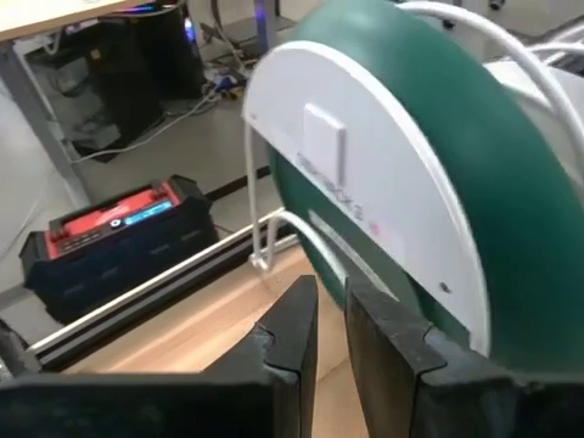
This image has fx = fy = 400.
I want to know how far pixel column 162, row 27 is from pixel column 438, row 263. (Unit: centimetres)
245.1 centimetres
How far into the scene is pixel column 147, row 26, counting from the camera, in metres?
2.160 metres
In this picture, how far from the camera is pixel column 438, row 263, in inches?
5.1 inches
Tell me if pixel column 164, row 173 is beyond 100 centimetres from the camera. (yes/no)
yes
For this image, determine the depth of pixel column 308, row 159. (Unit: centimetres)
17.5 centimetres
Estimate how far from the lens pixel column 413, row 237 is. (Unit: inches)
5.3 inches
